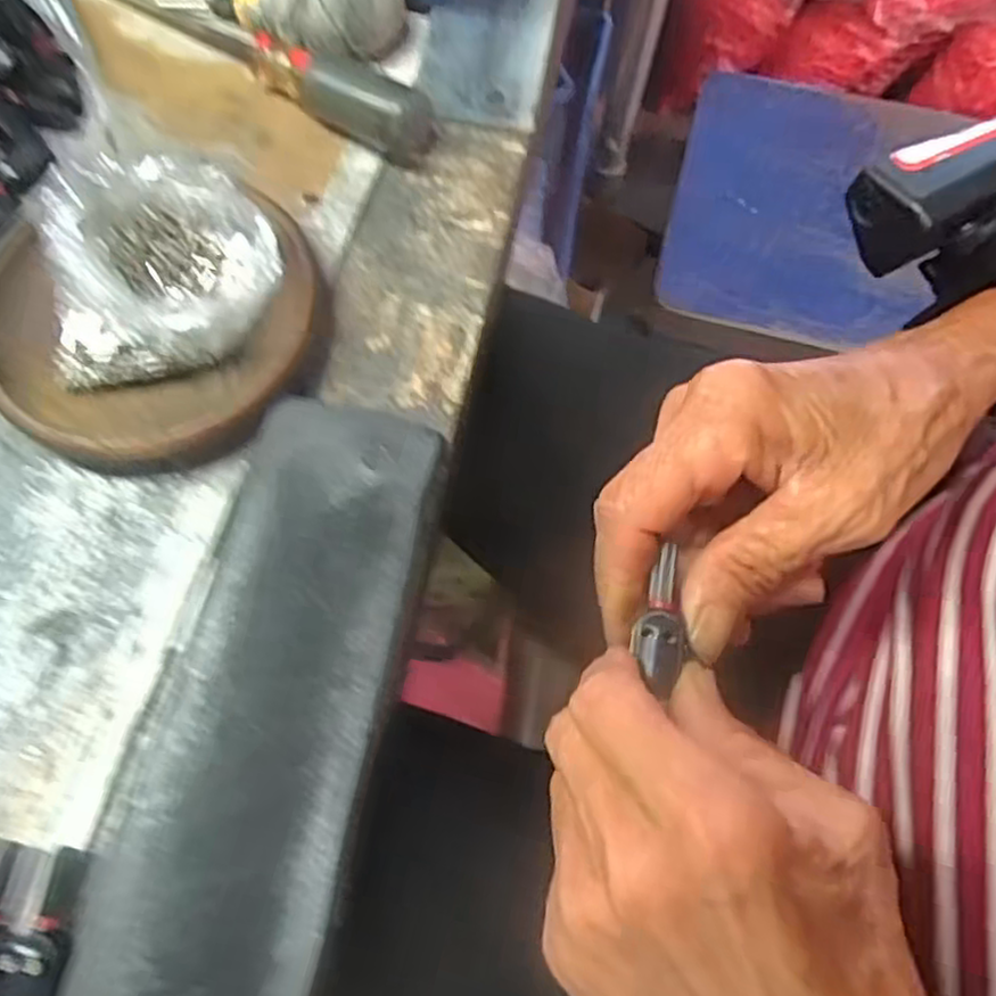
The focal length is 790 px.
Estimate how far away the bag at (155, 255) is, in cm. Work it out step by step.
Edges: (47, 265), (284, 265)
Physical size ≈ 8.0 cm
Size in pixels = 284 - 47 = 237 px
Depth = focal length · physical size / size in pixels = 790 · 8.0 / 237 = 26.7 cm
